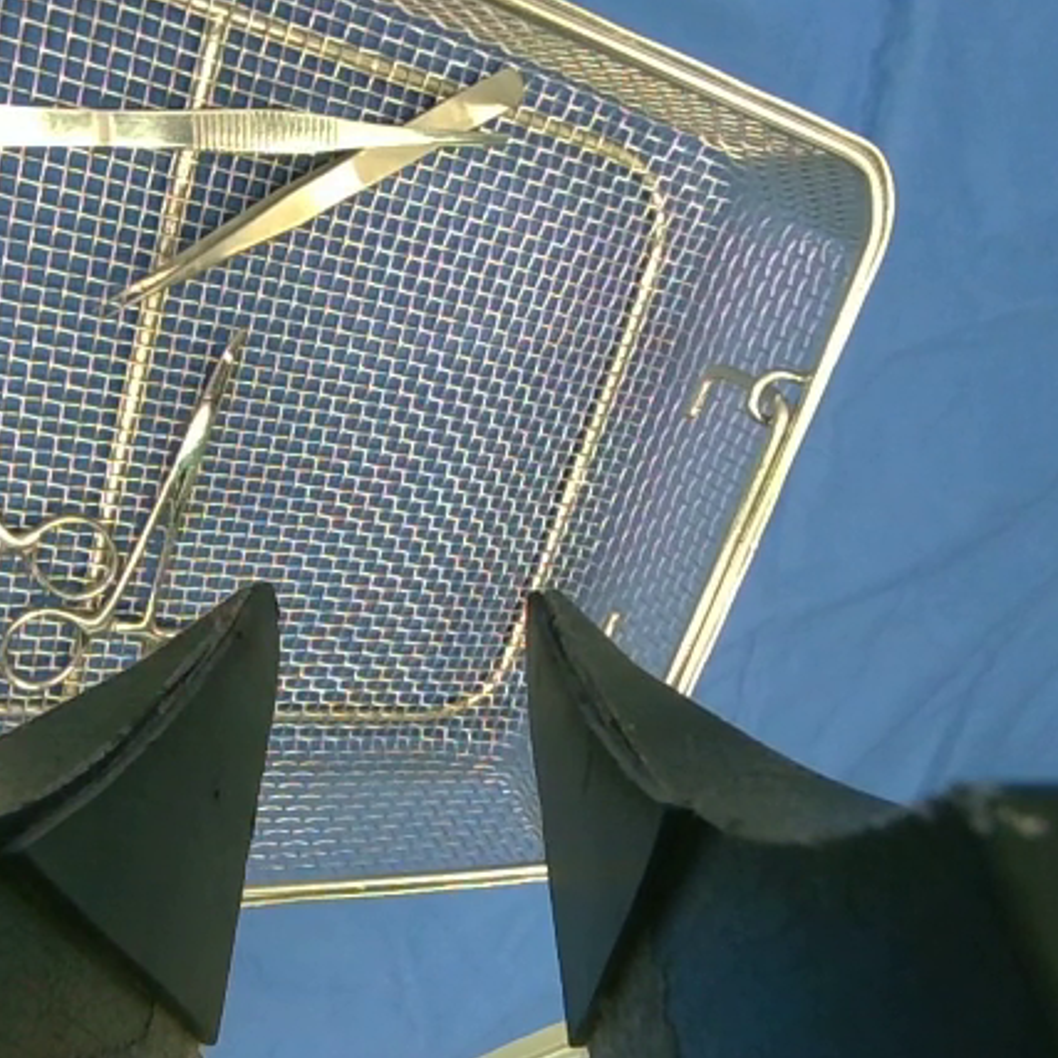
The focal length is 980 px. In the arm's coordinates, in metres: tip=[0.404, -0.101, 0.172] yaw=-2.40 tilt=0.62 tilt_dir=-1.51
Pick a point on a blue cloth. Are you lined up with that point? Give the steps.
Blue cloth: at (992, 593)
Spot straight below the gripper: (213, 356)
Offset right in the image ≈ 0.370 m
Offset up in the image ≈ -0.161 m
Image right, in the arm's axes = (cos(yaw), sin(yaw)) = (cos(-2.40), sin(-2.40)) = (-0.737, -0.675)
Image up, in the arm's axes = (-sin(yaw), cos(yaw)) = (0.675, -0.737)
Move = offset right × image right + offset up × image up = 0.370 × (-0.737, -0.675) + (-0.161) × (0.675, -0.737) = (-0.381, -0.131) m
Goal = tip + move = (0.404, -0.101) + (-0.381, -0.131) = (0.023, -0.232) m
Length of the move = √((-0.381)² + (-0.131)²) = 0.403 m
Lined up (within 0.02 m)? 0.403 ≥ 0.02, so no
